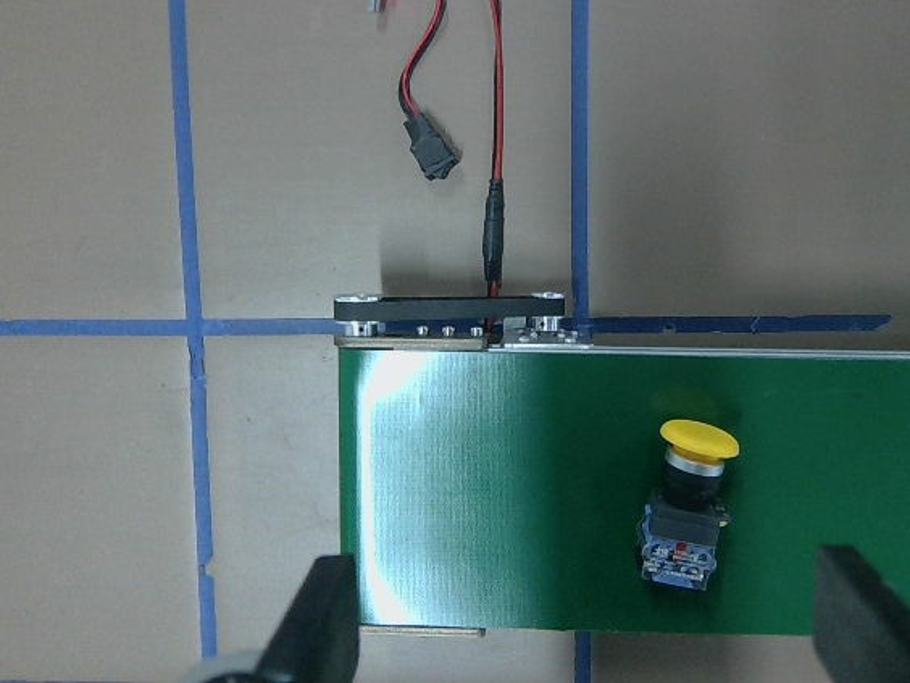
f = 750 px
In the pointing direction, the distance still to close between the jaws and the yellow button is 22 cm.
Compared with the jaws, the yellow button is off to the right.
